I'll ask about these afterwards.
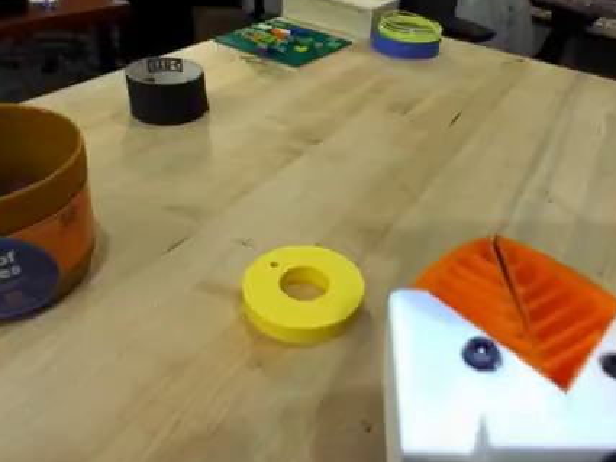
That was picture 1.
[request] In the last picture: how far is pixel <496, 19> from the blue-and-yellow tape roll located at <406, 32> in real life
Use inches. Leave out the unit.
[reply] 32.7
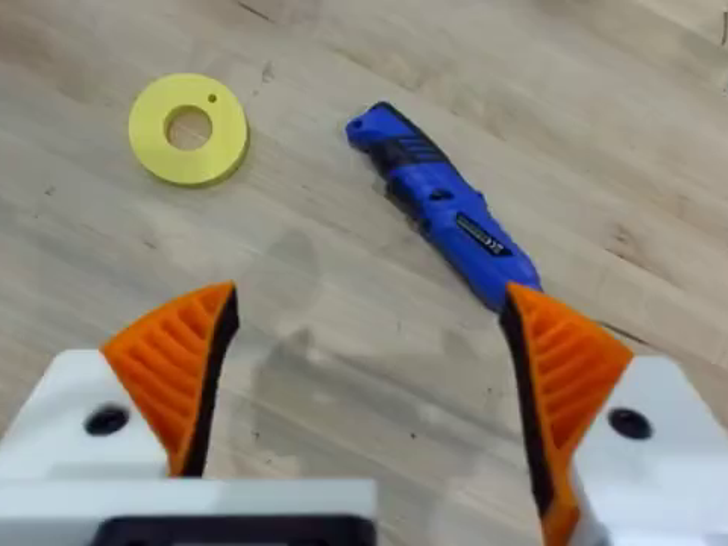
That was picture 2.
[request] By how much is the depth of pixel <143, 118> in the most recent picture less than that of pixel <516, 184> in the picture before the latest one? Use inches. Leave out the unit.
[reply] 5.1
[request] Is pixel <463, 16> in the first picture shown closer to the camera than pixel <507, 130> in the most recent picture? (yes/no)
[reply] No.
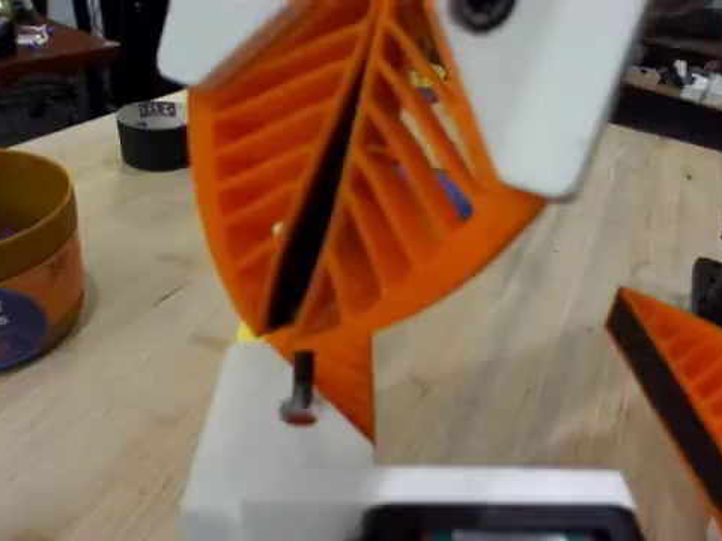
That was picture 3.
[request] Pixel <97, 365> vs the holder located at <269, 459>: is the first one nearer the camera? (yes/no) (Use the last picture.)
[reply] No.
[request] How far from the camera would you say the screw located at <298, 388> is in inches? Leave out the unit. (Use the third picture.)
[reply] 5.1
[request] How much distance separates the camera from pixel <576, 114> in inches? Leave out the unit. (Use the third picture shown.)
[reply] 3.9
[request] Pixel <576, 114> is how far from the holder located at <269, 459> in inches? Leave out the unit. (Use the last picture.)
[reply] 3.6
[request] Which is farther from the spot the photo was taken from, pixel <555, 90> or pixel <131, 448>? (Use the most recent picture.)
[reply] pixel <131, 448>
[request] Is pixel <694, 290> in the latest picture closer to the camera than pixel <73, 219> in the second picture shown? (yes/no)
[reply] No.
